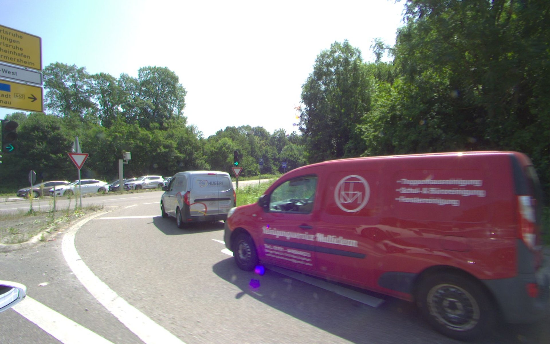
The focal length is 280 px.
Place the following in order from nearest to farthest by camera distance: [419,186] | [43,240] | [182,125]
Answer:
[419,186] < [43,240] < [182,125]

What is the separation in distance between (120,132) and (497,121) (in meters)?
51.5

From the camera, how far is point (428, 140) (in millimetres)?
9878

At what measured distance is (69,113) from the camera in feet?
197

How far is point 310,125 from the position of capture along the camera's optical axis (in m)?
17.6

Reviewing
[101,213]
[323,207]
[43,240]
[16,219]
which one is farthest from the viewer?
[101,213]

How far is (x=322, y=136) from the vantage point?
17.2 metres

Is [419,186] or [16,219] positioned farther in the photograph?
[16,219]

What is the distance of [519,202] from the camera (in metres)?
2.40

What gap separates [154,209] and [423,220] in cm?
1319

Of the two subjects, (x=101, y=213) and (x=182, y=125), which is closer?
(x=101, y=213)

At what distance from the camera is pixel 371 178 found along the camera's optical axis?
3.33 metres

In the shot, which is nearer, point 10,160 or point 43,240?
point 43,240

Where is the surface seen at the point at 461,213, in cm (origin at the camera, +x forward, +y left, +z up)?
(265, -176, -33)

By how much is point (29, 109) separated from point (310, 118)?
13.8 meters

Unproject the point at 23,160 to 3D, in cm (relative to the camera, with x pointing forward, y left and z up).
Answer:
(4079, 3660, 240)

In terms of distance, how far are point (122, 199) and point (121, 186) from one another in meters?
6.87

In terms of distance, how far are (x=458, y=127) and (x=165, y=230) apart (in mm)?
10968

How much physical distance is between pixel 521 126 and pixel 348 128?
29.3 feet

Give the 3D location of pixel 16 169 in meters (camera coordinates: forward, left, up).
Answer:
(40.84, 37.56, 1.06)

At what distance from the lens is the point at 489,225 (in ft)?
8.14

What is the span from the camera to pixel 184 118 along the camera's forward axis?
6816 centimetres

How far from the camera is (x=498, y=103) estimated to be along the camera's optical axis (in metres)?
10.6
